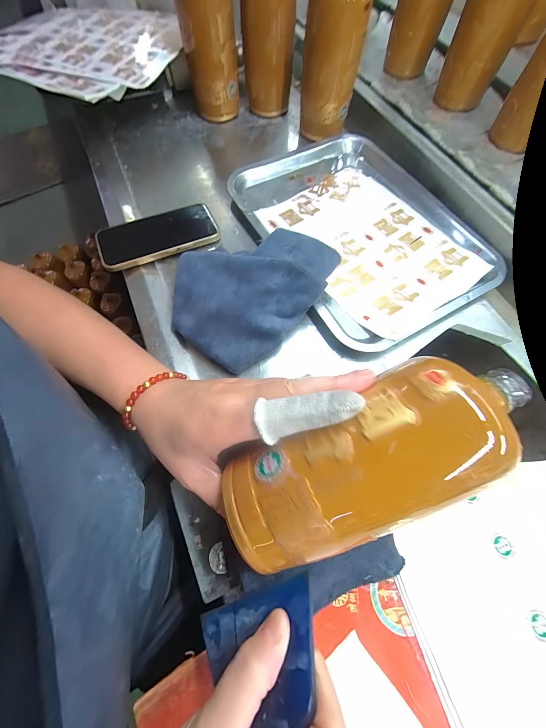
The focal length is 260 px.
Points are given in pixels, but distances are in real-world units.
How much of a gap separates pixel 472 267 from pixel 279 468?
38.6 cm

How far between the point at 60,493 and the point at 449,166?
56.9 centimetres

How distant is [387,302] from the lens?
1.088ft

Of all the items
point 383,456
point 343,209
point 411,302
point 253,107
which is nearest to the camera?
point 383,456

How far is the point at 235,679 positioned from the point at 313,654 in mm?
45

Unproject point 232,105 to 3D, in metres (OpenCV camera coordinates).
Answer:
(-0.074, -0.470, 0.474)

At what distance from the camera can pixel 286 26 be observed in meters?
0.443

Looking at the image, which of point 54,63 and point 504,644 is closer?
point 504,644

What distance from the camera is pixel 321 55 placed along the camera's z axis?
42.6 centimetres

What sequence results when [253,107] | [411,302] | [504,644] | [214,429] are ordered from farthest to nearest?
[253,107] > [411,302] > [504,644] > [214,429]

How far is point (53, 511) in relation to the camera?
5.31 inches

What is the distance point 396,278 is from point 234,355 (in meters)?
0.242

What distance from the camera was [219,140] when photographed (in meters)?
0.470

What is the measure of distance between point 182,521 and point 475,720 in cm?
25.6

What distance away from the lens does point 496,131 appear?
41.5cm

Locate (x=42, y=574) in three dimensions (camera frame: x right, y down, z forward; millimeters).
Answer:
(-110, 100, 124)

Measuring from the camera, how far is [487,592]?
21.7cm

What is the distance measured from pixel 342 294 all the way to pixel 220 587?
0.330 metres

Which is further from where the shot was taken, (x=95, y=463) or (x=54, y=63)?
(x=54, y=63)

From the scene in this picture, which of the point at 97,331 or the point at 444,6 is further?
the point at 444,6

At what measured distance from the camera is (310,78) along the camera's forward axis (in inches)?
18.20

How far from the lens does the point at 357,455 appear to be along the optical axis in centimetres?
13.7

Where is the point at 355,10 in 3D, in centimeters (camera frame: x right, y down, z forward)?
(11.2, -48.1, 35.5)
